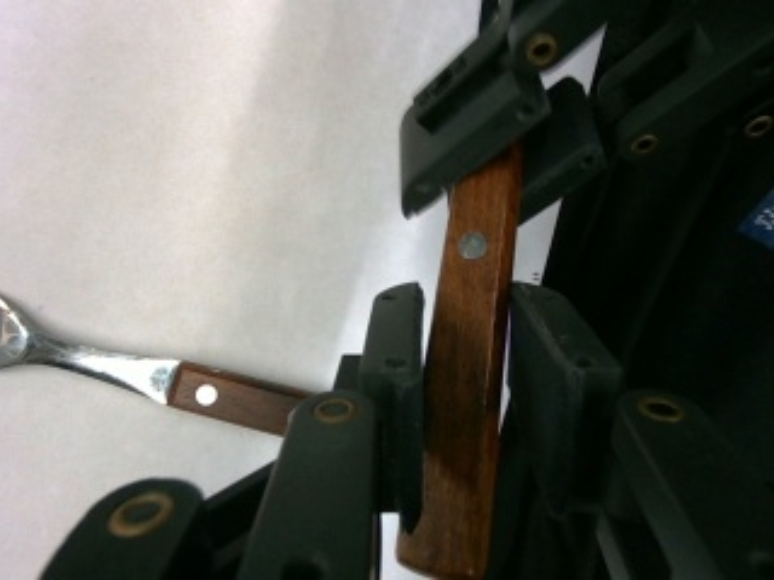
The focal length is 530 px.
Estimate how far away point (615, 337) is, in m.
0.225
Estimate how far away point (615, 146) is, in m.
0.112
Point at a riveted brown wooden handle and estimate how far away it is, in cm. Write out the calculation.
Location: (255, 404)
Edge pixels: (233, 421), (244, 378)
Span in pixels = √((244 - 233)² + (421 - 378)²) = 44 px
Real span ≈ 1.2 cm
Distance from the camera = focal length · real span / span in pixels = 530 · 1.2 / 44 = 14.5 cm
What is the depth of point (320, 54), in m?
0.165
